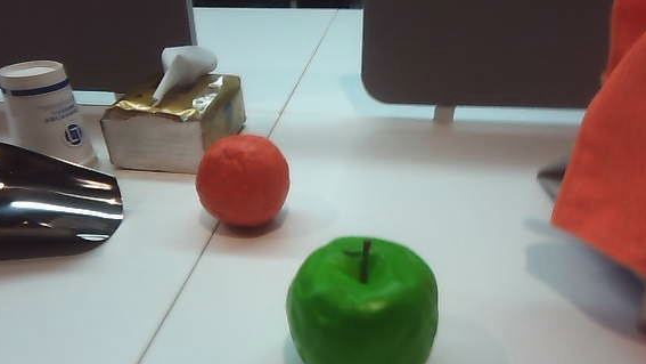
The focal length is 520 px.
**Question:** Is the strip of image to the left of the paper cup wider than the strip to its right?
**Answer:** no

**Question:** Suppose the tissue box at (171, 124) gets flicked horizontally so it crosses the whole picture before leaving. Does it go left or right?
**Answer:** right

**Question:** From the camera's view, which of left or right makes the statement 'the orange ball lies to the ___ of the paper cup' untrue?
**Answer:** left

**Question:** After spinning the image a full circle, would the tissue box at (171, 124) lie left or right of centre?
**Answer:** left

